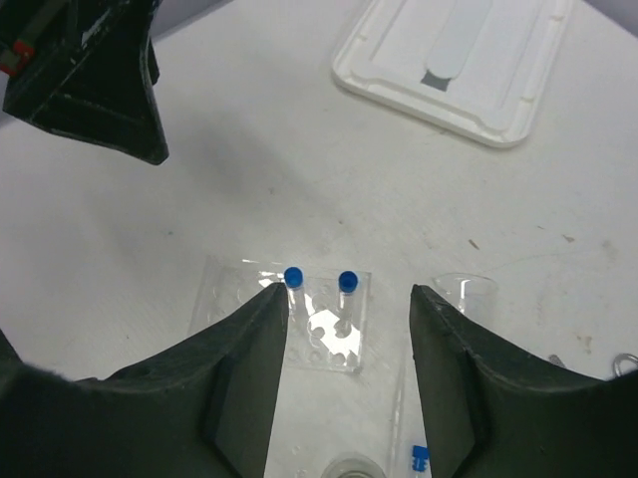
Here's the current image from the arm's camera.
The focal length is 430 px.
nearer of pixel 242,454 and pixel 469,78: Pixel 242,454
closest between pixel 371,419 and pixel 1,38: Pixel 1,38
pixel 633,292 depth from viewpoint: 36 cm
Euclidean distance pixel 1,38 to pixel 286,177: 24 cm
